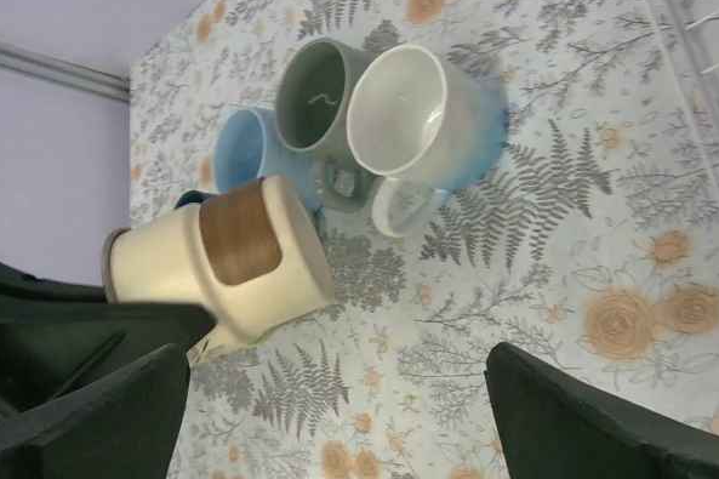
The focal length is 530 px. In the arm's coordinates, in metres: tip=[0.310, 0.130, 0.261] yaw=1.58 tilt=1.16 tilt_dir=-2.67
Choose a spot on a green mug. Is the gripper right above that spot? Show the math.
Green mug: at (325, 69)
Spot straight below the gripper: (633, 342)
Error right in the image ~ -0.200 m
Error up in the image ~ 0.227 m
Image right, in the arm's axes = (cos(yaw), sin(yaw)) = (cos(1.58), sin(1.58)) = (-0.009, 1.000)
Image up, in the arm's axes = (-sin(yaw), cos(yaw)) = (-1.000, -0.009)
Move = error right * image right + error up * image up = -0.200 * (-0.009, 1.000) + 0.227 * (-1.000, -0.009) = (-0.225, -0.202) m
Goal = tip + move = (0.310, 0.130) + (-0.225, -0.202) = (0.085, -0.072) m
Length of the move = sqrt((-0.225)**2 + (-0.202)**2) = 0.302 m
Lined up (within 0.02 m)? 0.302 >= 0.02, so no
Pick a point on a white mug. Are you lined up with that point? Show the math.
White mug: at (457, 126)
Spot straight below the gripper: (633, 342)
Error right in the image ~ -0.076 m
Error up in the image ~ 0.141 m
Image right, in the arm's axes = (cos(yaw), sin(yaw)) = (cos(1.58), sin(1.58)) = (-0.009, 1.000)
Image up, in the arm's axes = (-sin(yaw), cos(yaw)) = (-1.000, -0.009)
Move = error right * image right + error up * image up = -0.076 * (-0.009, 1.000) + 0.141 * (-1.000, -0.009) = (-0.140, -0.077) m
Goal = tip + move = (0.310, 0.130) + (-0.140, -0.077) = (0.170, 0.053) m
Length of the move = sqrt((-0.140)**2 + (-0.077)**2) = 0.160 m
Lined up (within 0.02 m)? 0.160 >= 0.02, so no
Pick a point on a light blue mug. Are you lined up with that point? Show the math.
Light blue mug: at (239, 140)
Spot straight below the gripper: (633, 342)
Error right in the image ~ -0.331 m
Error up in the image ~ 0.204 m
Image right, in the arm's axes = (cos(yaw), sin(yaw)) = (cos(1.58), sin(1.58)) = (-0.009, 1.000)
Image up, in the arm's axes = (-sin(yaw), cos(yaw)) = (-1.000, -0.009)
Move = error right * image right + error up * image up = -0.331 * (-0.009, 1.000) + 0.204 * (-1.000, -0.009) = (-0.201, -0.333) m
Goal = tip + move = (0.310, 0.130) + (-0.201, -0.333) = (0.109, -0.203) m
Length of the move = sqrt((-0.201)**2 + (-0.333)**2) = 0.389 m
Lined up (within 0.02 m)? 0.389 >= 0.02, so no
